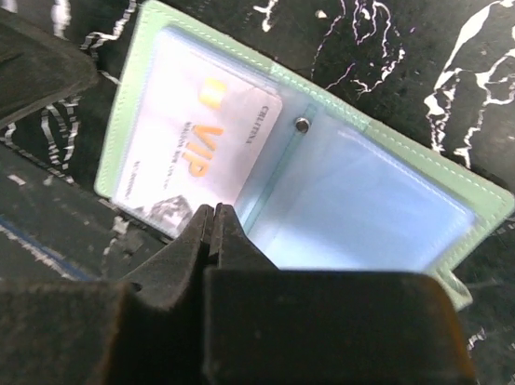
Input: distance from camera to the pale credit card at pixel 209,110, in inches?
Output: Looking through the camera, the pale credit card at pixel 209,110 is about 6.5 in away.
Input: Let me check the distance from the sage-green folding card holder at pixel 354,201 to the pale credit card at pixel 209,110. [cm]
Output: A string stretched from the sage-green folding card holder at pixel 354,201 to the pale credit card at pixel 209,110 would measure 6.9 cm.
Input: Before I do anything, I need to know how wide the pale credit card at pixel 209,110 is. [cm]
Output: Edge to edge, the pale credit card at pixel 209,110 spans 5.6 cm.
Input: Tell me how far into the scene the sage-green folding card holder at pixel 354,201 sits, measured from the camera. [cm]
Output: Along the camera's viewing axis, the sage-green folding card holder at pixel 354,201 is 16.0 cm out.
